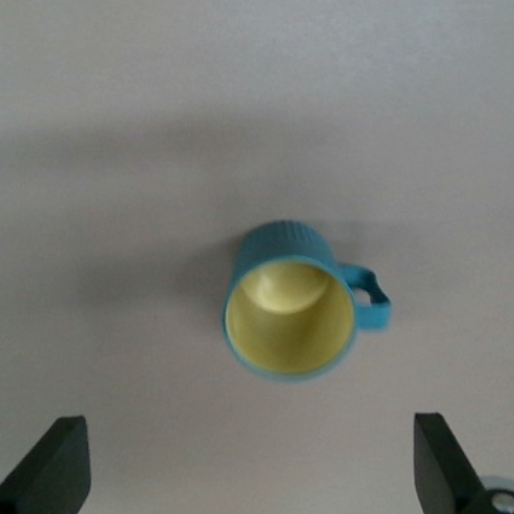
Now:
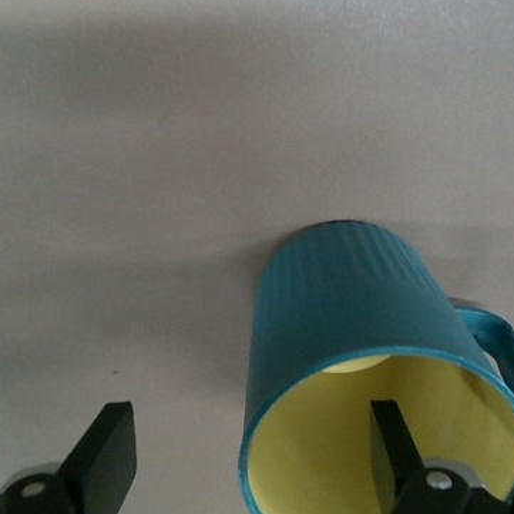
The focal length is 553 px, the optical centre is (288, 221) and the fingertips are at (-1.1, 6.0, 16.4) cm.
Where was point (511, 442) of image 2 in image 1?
[350, 308]
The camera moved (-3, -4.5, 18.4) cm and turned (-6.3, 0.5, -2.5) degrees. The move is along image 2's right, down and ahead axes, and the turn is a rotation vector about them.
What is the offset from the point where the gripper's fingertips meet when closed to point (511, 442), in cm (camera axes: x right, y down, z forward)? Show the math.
Same point in image 1: (350, 308)
Lens distortion: small
Without the rotation = (350, 308) rotated by (6.3, -0.5, 2.5) degrees = (342, 249)
Shift in y = 249 - 442 = -193 px
Pixels from centre = 249 - 221 = 28 px
Depth = (focal length × move down - pixels from centre × move ahead) / shift = (553 × (-4.5) - 28 × 18.4) / (-193) = (-2488.5 - 515.2) / (-193) = -3003.7 / (-193) = 15.6 cm
Right of the camera = (x - centre x) × depth / focal length = (511 - 288) × 15.6 / 553 = 6.3 cm
Down from the camera = (y - centre y) × depth / focal length = (442 - 221) × 15.6 / 553 = 6.2 cm
From the fingertips = (right, down, depth) - fingertips = (6.3, 6.2, 15.6) - (-1.1, 6.0, 16.4) = (7.4, 0.2, -0.8) cm
Between the fingers? no
